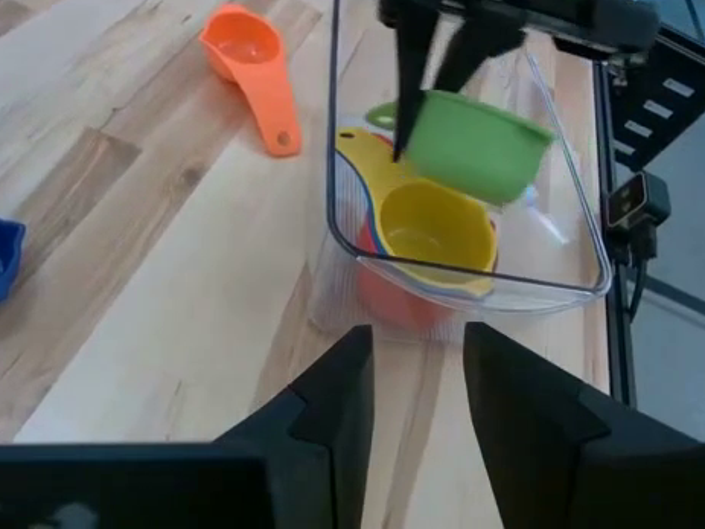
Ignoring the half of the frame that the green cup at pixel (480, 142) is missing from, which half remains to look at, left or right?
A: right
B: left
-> A
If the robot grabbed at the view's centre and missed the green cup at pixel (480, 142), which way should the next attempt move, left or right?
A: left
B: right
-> B
